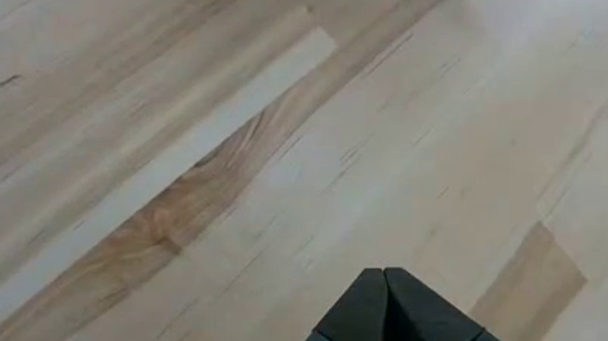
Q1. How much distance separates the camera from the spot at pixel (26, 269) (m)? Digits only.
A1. 0.121

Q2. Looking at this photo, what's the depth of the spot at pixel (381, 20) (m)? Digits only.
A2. 0.171

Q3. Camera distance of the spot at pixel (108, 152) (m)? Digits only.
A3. 0.133

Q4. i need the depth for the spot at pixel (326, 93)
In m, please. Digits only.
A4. 0.158

